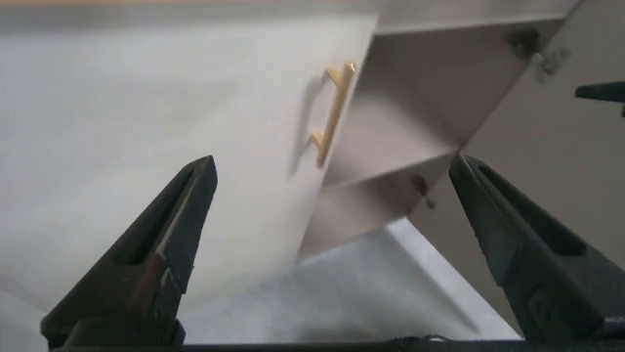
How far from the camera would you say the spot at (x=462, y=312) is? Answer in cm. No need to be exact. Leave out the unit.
96
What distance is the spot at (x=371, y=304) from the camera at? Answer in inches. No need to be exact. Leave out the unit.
36
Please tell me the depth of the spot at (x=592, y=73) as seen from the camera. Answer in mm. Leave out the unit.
470
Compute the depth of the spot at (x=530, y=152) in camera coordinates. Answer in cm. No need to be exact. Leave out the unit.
58
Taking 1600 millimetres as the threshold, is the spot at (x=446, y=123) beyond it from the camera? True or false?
False.
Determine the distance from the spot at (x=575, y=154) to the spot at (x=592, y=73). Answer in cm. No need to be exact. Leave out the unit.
13
